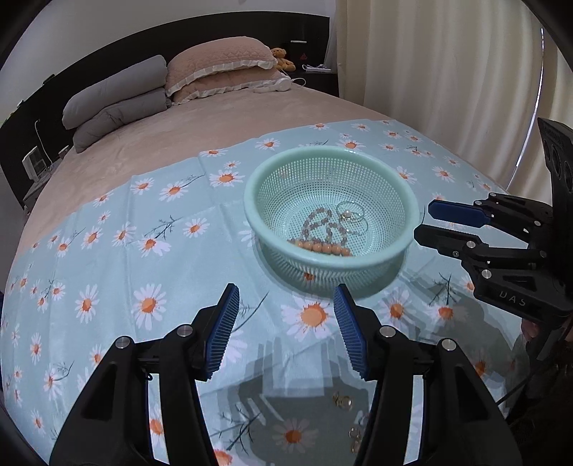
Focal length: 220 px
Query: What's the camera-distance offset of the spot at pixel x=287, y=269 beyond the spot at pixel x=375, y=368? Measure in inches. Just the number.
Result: 8.0
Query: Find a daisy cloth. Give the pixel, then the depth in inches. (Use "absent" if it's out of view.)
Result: x=143, y=287, 9.3 in
